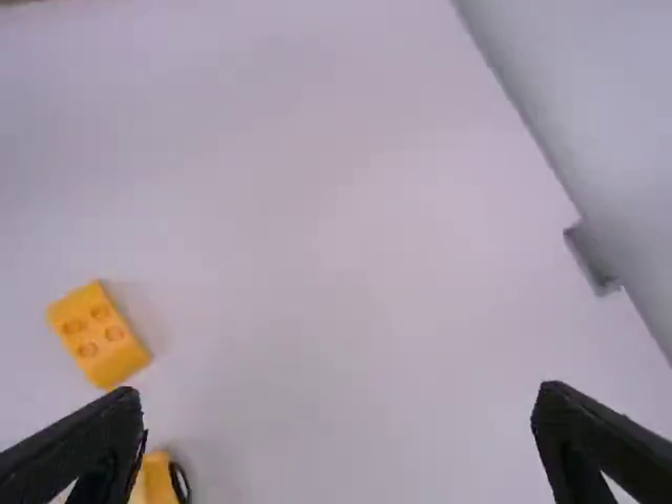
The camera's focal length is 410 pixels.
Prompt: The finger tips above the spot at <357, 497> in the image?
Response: yes

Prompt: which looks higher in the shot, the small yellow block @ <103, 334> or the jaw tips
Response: the small yellow block @ <103, 334>

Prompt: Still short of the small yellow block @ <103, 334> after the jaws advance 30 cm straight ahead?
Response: no

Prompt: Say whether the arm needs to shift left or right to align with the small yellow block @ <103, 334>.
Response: left

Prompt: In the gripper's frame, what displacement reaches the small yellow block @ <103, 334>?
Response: left 13.7 cm; down 7.1 cm; forward 12.2 cm

